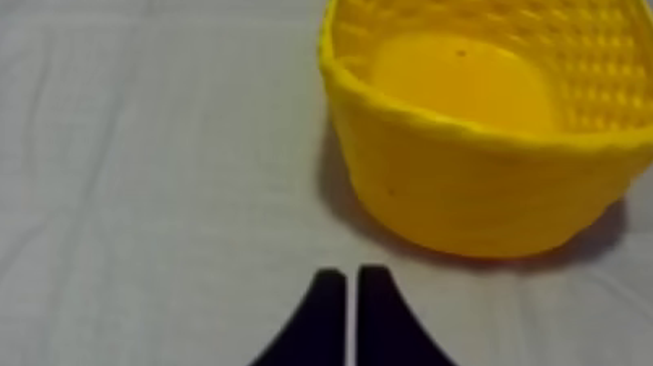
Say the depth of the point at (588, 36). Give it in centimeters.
About 37.5 centimetres
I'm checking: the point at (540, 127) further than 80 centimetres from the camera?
No
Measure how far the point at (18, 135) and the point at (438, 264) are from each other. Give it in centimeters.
About 25.4 centimetres
